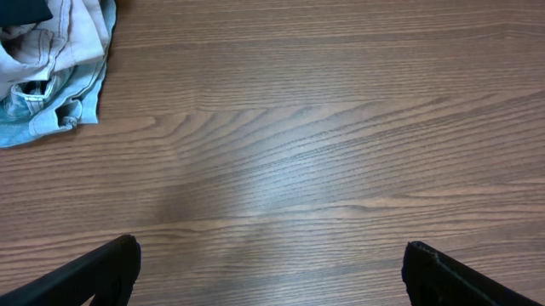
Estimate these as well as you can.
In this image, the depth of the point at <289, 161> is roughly 13 in.
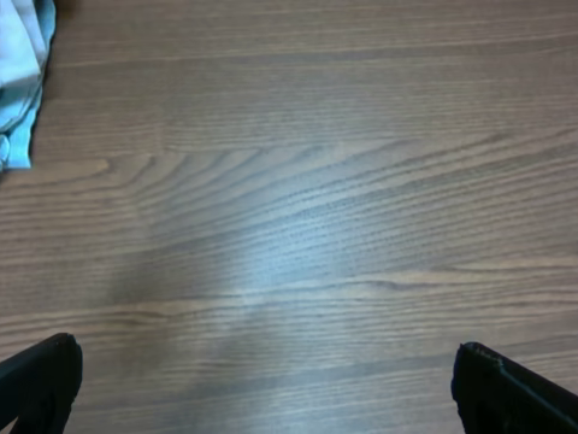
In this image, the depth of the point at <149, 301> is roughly 12 in.
